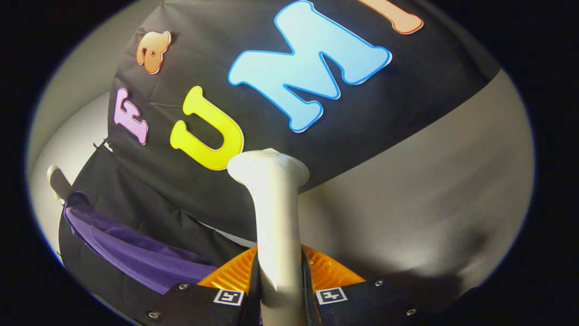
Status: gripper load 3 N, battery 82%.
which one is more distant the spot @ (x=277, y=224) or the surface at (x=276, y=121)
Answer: surface at (x=276, y=121)
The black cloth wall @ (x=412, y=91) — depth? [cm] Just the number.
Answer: 32.2
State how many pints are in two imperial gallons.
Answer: 16 pints
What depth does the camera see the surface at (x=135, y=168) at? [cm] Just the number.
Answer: 76.3
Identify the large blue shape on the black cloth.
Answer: A letter M
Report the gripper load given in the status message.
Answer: 3 N
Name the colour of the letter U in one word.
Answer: Yellow
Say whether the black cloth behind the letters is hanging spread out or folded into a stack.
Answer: Hanging spread out
